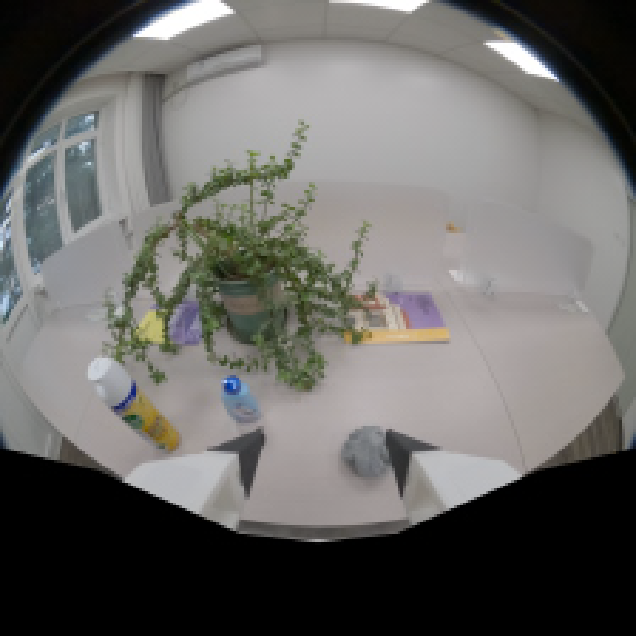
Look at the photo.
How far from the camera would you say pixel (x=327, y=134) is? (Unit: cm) Roughly 160.5 cm from the viewpoint.
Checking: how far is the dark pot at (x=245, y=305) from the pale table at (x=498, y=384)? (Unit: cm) Roughly 57.1 cm in a straight line.
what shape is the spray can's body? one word Cylindrical
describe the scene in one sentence A two-jawed gripper faces a pale table holding a trailing potted plant, a yellow spray can with a white cap, a small blue bottle, a crumpled grey item and some colorful flat items, in a white-walled room with windows on the left.
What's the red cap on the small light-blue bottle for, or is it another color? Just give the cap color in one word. Blue
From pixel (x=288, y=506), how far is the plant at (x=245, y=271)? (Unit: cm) 39.5 cm
